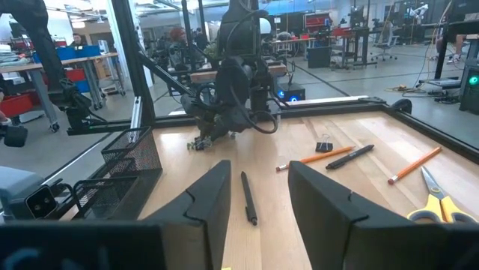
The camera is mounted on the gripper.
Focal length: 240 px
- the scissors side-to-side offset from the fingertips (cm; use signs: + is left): -25
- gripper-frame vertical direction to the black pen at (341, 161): down
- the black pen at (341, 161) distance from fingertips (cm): 40
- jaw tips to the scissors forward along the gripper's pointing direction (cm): 17
